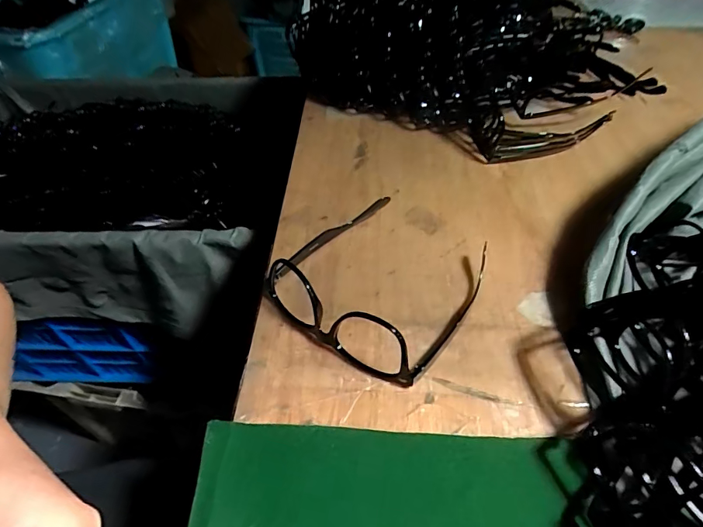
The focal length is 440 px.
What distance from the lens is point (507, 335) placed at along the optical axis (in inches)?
13.59

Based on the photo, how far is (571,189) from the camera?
0.479 meters

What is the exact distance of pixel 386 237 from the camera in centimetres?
42.6

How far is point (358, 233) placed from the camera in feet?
1.405

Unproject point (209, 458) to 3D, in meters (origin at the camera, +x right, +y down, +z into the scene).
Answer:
(-0.088, 0.121, 0.273)

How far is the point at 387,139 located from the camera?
52.9 centimetres

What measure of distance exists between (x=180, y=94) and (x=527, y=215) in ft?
2.082

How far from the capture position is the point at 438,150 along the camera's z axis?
51.6 cm

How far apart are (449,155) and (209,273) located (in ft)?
1.073

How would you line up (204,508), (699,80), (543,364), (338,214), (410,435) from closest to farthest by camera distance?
(204,508) < (410,435) < (543,364) < (338,214) < (699,80)

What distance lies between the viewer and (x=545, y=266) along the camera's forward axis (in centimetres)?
39.3

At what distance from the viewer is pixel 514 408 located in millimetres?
304

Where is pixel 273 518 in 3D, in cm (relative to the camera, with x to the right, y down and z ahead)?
(-4.5, 14.8, 25.4)

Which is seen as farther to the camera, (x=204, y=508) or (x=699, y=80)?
(x=699, y=80)

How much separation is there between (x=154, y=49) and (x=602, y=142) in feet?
4.070

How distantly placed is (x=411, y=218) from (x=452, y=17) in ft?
0.910

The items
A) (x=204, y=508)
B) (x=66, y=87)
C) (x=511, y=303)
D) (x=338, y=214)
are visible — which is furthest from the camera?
(x=66, y=87)

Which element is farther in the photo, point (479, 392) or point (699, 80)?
point (699, 80)

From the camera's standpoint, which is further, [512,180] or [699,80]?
[699,80]

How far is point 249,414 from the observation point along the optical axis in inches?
11.72

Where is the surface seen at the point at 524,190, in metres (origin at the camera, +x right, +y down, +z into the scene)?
(0.181, -0.077, 0.461)

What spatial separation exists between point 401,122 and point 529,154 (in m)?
0.161

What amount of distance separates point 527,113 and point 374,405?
16.46 inches
